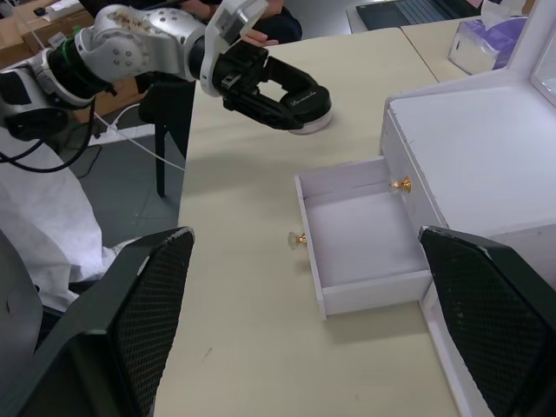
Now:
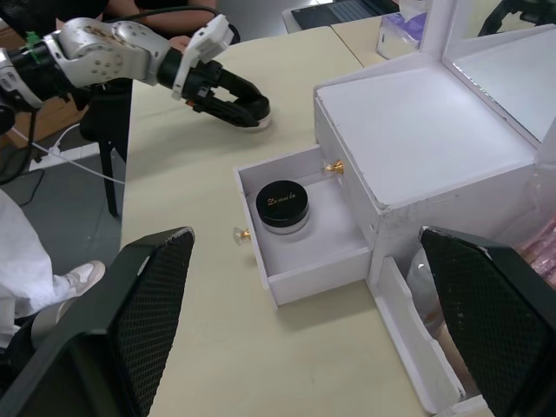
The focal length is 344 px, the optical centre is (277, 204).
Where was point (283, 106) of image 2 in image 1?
[343, 109]
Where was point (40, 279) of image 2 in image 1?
[91, 249]
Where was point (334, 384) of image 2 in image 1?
[377, 405]
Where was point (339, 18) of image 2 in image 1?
[407, 19]
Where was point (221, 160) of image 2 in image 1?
[279, 160]
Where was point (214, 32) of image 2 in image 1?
moved
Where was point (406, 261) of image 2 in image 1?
hidden
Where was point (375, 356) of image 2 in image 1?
[423, 383]
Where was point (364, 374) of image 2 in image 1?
[409, 400]
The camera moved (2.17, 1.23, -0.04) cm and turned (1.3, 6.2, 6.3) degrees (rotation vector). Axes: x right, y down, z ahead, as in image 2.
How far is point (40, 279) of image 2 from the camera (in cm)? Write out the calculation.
Same point in image 1: (91, 249)
Lens distortion: small
Corrected for the turn = (91, 249) rotated by (-1.3, -6.2, -6.3) degrees = (46, 284)
Shift in x = 46 − 40 = 6 px, too small to triangulate
Estimated depth ≈ 94.5 cm
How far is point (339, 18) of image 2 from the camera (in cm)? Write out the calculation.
Same point in image 1: (407, 19)
Lens distortion: small
Corrected for the turn = (407, 19) rotated by (-1.3, -6.2, -6.3) degrees = (345, 24)
Shift in x = 345 − 339 = 6 px, too small to triangulate
Estimated depth ≈ 108.7 cm
